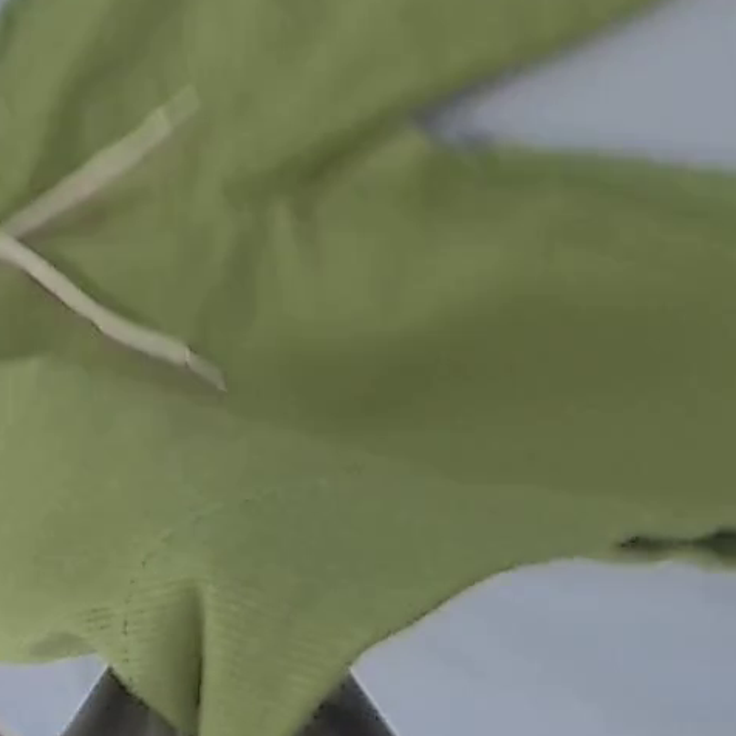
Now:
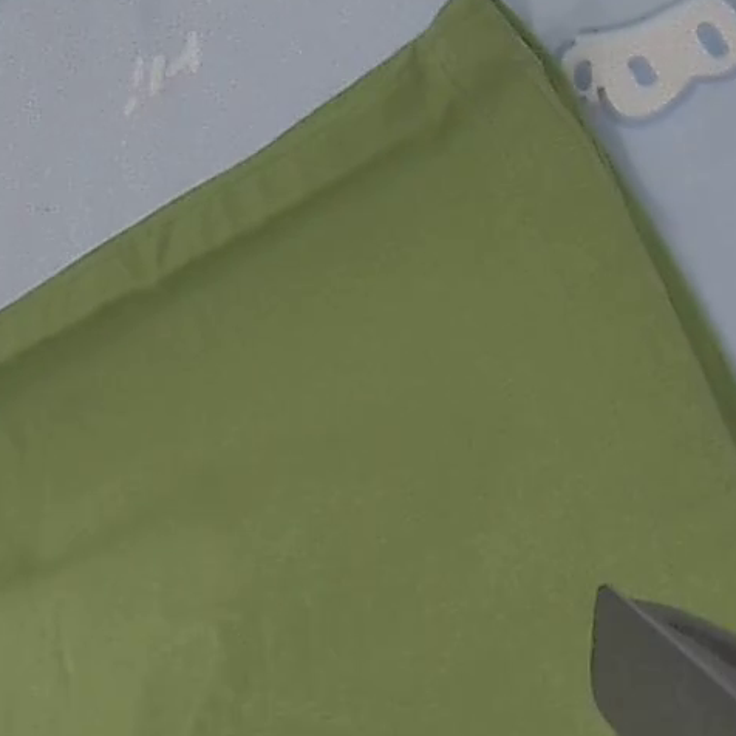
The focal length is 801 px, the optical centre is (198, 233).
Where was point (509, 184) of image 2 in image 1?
out of view
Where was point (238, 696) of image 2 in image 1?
out of view
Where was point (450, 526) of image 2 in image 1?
out of view
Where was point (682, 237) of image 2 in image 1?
out of view
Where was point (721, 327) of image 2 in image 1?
out of view
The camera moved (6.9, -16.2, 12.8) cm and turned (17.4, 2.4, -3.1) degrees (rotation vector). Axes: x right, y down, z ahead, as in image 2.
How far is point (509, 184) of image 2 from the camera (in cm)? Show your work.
Same point in image 1: out of view, so can't triangulate
Depth by eye ~ 20.0 cm
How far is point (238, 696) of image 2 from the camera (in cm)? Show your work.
Same point in image 1: out of view, so can't triangulate
Depth by eye ~ 18.4 cm
